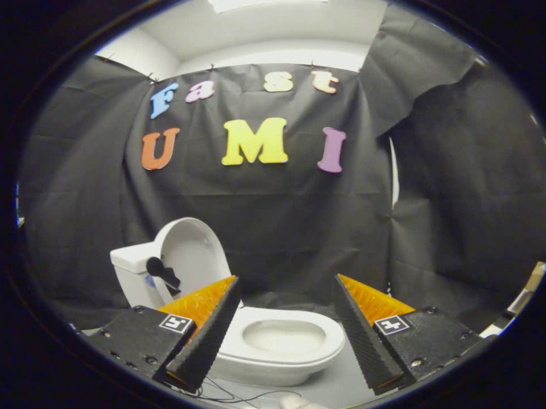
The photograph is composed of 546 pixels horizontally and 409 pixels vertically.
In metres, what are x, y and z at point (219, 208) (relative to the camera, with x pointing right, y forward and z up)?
(-0.346, 1.144, -0.026)

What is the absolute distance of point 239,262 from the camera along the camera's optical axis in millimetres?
1171

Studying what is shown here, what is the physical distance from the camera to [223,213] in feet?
3.763

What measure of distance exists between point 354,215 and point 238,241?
77.3 cm

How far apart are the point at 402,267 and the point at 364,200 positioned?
1.760 ft

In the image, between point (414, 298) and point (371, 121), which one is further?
point (371, 121)

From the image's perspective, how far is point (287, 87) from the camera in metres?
1.026

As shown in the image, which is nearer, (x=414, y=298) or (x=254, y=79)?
(x=414, y=298)

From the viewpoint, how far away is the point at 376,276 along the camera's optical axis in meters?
0.987

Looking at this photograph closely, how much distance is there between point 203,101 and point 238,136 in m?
0.521

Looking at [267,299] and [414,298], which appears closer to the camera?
[414,298]

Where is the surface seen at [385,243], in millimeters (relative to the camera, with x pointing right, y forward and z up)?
(712, 980, -285)

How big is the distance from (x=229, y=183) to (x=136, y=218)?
848mm

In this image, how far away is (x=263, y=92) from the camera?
1057 mm

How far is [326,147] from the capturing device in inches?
40.74

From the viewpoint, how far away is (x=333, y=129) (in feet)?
3.347

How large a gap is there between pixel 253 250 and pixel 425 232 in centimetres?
101.1

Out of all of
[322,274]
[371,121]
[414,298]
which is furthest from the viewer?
[322,274]

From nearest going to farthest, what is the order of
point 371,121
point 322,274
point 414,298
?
point 414,298 < point 371,121 < point 322,274

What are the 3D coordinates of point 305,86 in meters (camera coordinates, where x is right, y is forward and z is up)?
(0.203, 1.017, 0.960)

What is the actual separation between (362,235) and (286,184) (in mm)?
605

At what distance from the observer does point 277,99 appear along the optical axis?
3.437 ft

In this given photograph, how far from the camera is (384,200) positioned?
3.156 feet
